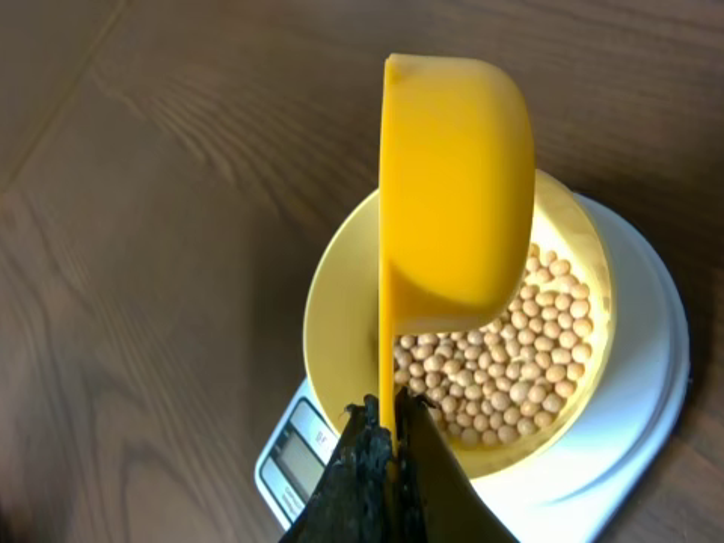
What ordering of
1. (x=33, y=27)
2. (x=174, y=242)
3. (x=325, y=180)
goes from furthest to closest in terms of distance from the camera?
(x=33, y=27) → (x=174, y=242) → (x=325, y=180)

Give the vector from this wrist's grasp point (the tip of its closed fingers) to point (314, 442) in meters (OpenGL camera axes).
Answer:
(-0.027, -0.056, -0.164)

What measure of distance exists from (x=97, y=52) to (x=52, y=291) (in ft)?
1.330

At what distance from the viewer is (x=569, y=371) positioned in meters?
0.173

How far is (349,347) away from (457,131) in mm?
133

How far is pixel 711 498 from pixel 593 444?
2.04 inches

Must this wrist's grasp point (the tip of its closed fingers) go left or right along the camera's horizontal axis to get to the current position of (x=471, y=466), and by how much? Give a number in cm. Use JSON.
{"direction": "right", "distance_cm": 3.3}

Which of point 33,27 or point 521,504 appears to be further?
point 33,27

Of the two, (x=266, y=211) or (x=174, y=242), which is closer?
(x=266, y=211)

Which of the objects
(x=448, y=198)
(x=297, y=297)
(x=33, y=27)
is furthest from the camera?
(x=33, y=27)

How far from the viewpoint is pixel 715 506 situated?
0.176 meters

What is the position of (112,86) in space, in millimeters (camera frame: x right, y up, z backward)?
(-333, 247, -657)

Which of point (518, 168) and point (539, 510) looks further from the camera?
point (539, 510)

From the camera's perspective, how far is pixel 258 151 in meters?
0.415

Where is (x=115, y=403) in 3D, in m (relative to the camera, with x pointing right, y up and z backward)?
(-0.203, -0.109, -0.407)

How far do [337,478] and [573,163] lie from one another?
0.235m

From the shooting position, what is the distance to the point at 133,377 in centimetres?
40.5

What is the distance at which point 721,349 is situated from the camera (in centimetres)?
19.0

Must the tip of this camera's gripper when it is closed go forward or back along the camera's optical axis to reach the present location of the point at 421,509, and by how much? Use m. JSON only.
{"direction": "back", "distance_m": 0.035}

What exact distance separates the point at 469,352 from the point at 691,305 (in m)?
0.097

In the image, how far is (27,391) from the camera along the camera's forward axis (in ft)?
1.637

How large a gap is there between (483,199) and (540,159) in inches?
7.61

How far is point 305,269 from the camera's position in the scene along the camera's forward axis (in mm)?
336

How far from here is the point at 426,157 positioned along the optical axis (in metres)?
0.093

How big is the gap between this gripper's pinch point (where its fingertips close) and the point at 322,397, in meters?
0.097

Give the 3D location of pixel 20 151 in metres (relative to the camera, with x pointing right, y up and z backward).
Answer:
(-0.515, 0.181, -0.746)

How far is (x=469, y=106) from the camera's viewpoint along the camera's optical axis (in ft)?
0.318
